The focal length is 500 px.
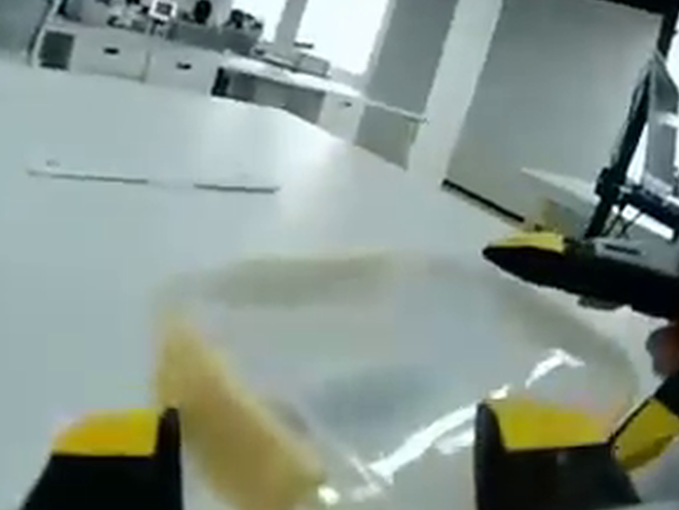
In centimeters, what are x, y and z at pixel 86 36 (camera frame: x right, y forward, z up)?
(-120.7, 196.8, 99.8)

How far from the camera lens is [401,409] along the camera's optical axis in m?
0.256

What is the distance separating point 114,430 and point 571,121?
4.872 metres

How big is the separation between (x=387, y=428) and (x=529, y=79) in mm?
4964

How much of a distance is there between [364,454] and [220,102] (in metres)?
1.018

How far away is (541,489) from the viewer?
77 mm

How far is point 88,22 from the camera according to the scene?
2.500m

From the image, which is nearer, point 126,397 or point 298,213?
point 126,397

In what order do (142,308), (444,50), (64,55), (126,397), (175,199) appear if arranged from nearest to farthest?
(126,397), (142,308), (175,199), (64,55), (444,50)

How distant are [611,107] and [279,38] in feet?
11.407

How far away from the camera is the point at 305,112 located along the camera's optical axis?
10.063 feet

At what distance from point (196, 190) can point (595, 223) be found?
31.95 inches

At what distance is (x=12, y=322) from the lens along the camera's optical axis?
0.214m

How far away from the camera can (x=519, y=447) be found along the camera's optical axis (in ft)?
0.300

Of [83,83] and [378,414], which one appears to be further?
[83,83]

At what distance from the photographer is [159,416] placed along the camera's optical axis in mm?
106

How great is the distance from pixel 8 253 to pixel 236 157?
430 millimetres

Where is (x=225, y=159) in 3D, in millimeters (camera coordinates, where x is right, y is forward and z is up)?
(-150, 633, 124)

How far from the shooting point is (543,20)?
4310mm

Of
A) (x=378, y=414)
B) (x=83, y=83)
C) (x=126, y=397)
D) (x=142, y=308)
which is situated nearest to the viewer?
(x=126, y=397)

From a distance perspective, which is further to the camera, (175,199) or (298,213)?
(298,213)

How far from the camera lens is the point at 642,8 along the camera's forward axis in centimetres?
367.3

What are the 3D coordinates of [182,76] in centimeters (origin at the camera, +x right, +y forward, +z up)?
(-79.4, 230.6, 88.4)
